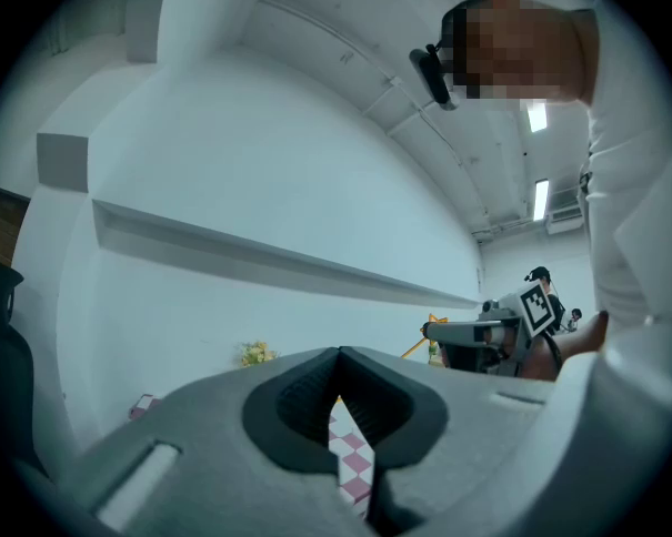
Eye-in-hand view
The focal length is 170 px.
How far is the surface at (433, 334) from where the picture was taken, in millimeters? Depth: 198 mm.
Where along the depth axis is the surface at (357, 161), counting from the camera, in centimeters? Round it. Maybe 109 cm.
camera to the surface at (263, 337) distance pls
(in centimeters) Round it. Its depth is about 73 cm.
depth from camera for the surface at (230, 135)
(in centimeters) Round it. 60 cm from the camera.
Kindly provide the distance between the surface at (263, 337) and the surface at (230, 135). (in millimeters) I get 984 mm.
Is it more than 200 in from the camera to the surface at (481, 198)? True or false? false
